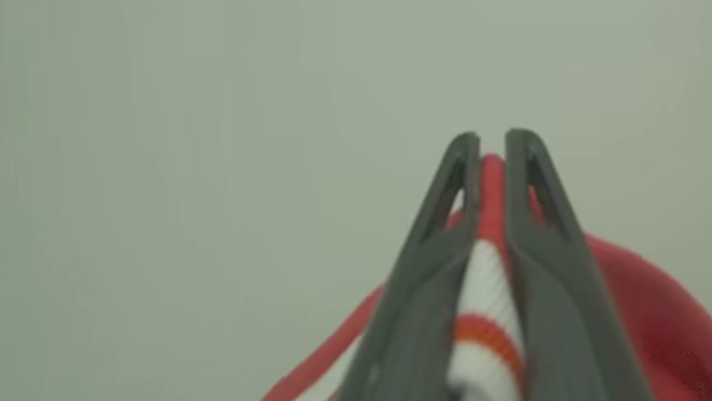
Could you estimate how far the surface at x=29, y=300 is from the camera? Reply in plain English. Answer: I'd estimate 41 cm.
Using depth, how far is the surface at x=29, y=300 from the surface at x=131, y=71? Reply in plain English. Answer: Roughly 15 cm.
What distance separates the surface at x=461, y=20 from the surface at x=120, y=385? Reply in plain English. Answer: I get 34 cm.
